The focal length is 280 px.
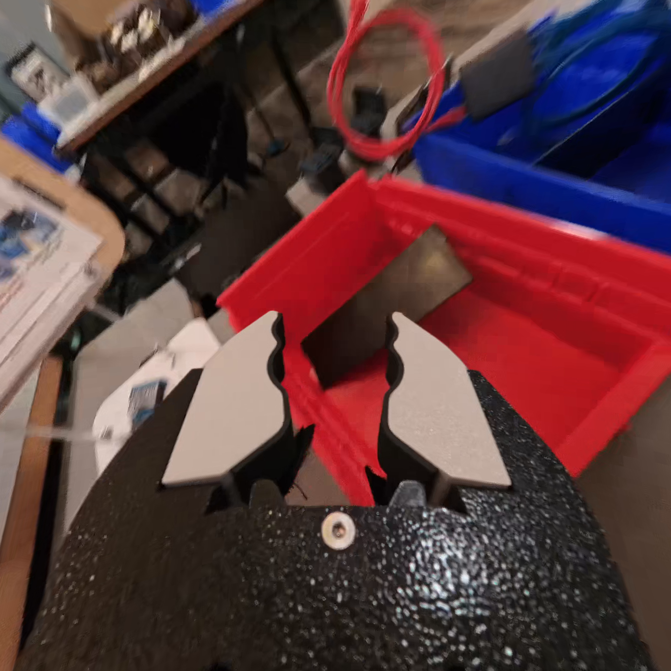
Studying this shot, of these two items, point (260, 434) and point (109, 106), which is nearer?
point (260, 434)

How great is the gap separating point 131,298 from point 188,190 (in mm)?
1400

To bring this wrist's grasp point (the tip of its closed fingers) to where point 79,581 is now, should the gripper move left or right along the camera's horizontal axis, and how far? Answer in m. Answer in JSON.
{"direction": "left", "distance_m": 0.043}

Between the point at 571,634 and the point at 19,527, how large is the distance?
0.544 metres

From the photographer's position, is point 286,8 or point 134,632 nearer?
point 134,632

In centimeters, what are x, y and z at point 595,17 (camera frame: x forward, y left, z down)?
(23.7, -21.8, -26.7)

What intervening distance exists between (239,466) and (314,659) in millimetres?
35

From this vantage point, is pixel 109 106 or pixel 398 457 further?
pixel 109 106

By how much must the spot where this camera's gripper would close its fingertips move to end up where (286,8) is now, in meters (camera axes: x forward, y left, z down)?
(2.688, 0.494, -3.283)

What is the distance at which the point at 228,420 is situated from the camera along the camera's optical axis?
7.4 cm

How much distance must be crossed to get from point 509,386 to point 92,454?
0.535m

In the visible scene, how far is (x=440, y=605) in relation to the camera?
0.136ft

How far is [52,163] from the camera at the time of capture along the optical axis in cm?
135.2

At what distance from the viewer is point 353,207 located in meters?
0.317

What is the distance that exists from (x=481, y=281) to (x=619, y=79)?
27.3 cm

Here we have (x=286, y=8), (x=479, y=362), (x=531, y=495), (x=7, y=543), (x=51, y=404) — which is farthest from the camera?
(x=286, y=8)

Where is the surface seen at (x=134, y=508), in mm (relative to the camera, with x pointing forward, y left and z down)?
(56, 40, 34)

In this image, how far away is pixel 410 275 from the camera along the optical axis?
0.269 m

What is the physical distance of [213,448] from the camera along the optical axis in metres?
0.067

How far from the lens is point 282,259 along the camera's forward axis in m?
0.305

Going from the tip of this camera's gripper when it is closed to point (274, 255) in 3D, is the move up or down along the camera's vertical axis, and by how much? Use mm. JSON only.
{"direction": "up", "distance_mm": 75}

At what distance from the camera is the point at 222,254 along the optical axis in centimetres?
50.8

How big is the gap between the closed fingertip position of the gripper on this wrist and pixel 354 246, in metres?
0.225

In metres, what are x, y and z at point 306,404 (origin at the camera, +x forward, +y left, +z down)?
(0.225, 0.023, 0.055)

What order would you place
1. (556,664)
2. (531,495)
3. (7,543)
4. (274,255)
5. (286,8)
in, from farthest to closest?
(286,8), (7,543), (274,255), (531,495), (556,664)

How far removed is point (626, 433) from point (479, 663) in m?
0.249

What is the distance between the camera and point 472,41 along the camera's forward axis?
6.572 feet
